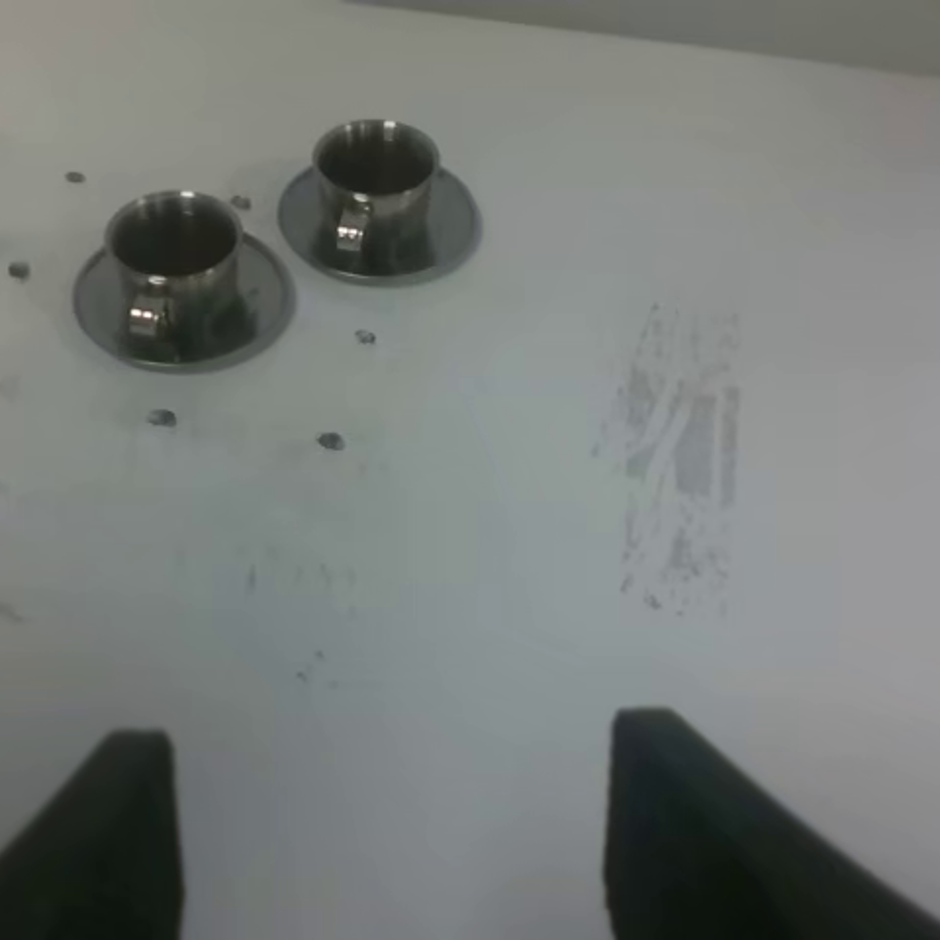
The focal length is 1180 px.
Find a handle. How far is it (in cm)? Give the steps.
Pixel: (351, 226)
Endpoints: (345, 251), (360, 202)
Size in pixels = √((360 - 345)² + (251 - 202)²) = 51 px
Actual size ≈ 2.3 cm
Depth = focal length × actual size / size in pixels = 1180 × 2.3 / 51 = 53.2 cm
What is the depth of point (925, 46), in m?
0.659
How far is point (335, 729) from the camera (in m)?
0.391
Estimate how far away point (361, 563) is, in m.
0.435
